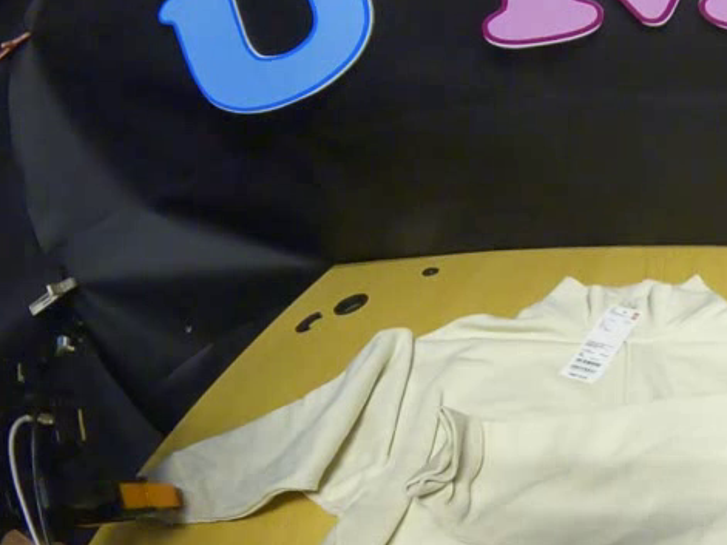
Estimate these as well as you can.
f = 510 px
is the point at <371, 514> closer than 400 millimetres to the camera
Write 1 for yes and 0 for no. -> 1
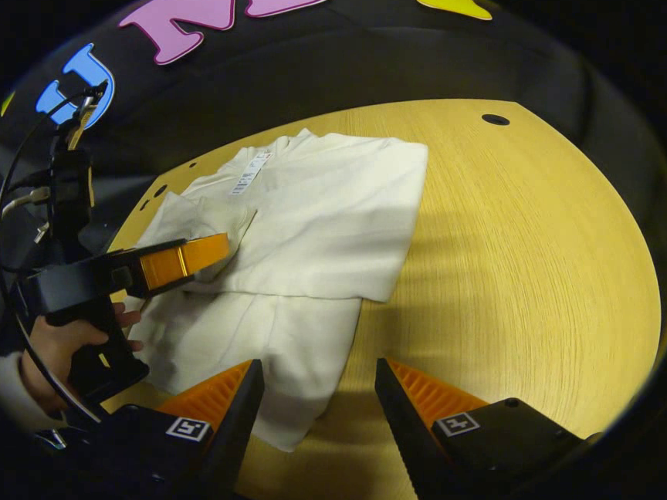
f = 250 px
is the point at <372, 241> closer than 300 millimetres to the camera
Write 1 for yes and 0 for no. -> 1
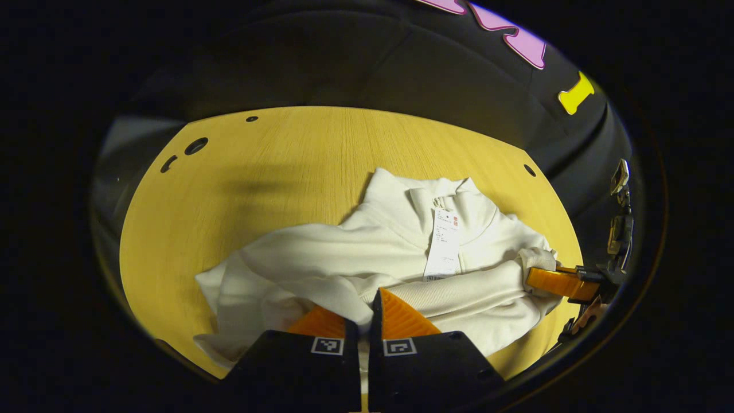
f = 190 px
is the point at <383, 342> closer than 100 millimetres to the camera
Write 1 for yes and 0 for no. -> 1
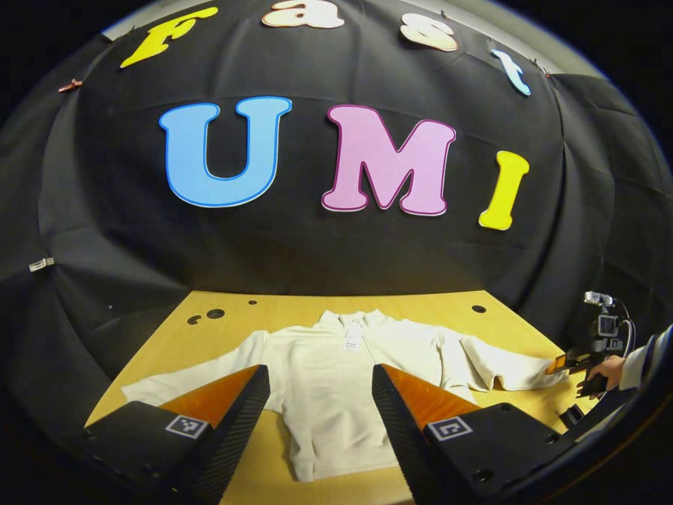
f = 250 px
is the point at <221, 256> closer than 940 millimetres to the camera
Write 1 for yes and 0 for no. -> 1
